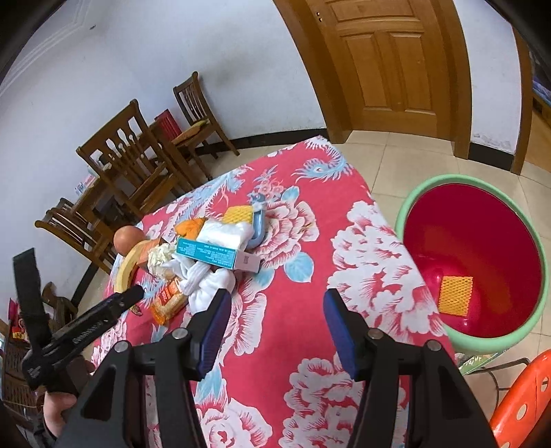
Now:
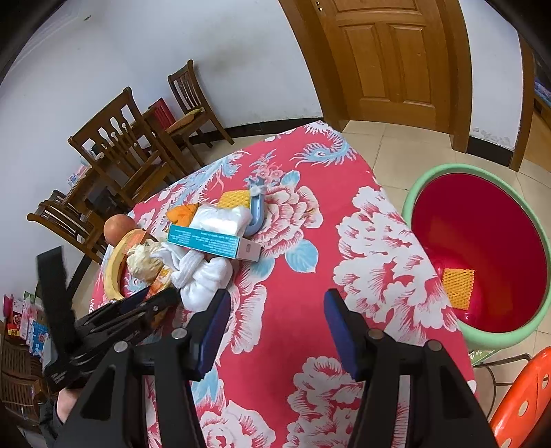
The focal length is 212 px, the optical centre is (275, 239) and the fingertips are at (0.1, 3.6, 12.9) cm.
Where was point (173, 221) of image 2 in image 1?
[181, 234]
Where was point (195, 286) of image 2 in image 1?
[201, 294]
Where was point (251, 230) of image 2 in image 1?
[253, 244]
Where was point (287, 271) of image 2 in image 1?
[285, 280]
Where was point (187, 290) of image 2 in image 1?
[194, 297]
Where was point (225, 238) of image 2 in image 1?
[225, 251]
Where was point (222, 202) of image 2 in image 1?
[227, 217]
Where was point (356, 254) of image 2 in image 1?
[348, 265]
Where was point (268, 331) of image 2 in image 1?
[268, 334]
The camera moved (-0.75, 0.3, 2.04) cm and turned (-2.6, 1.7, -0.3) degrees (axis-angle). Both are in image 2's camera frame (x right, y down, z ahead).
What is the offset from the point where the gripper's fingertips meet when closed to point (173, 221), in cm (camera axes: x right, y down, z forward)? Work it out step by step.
In image 1: (181, 234)
Lens distortion: small
Corrected for the turn = (181, 234) rotated by (2.6, -1.7, 0.3) degrees = (173, 224)
Shift in y = 224 - 221 = 3 px, too small to triangulate
Depth ≈ 28.0 cm
Right of the camera ≈ -14.9 cm
Down from the camera ≈ -2.7 cm
Offset = (right, down, depth) - fingertips = (-14.9, -2.7, 28.0) - (0.1, 3.6, 12.9) = (-15.0, -6.3, 15.1) cm
Between the fingers? no
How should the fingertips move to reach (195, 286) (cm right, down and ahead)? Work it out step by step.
In image 1: (201, 294)
Lens distortion: small
Corrected for the turn = (201, 294) rotated by (2.6, -1.7, 0.3) degrees = (194, 284)
Shift in y = 284 - 286 = -2 px, too small to triangulate
Depth ≈ 19.4 cm
Right of the camera ≈ -7.9 cm
Down from the camera ≈ 4.6 cm
Offset = (right, down, depth) - fingertips = (-7.9, 4.6, 19.4) - (0.1, 3.6, 12.9) = (-8.0, 1.0, 6.5) cm
Between the fingers? no
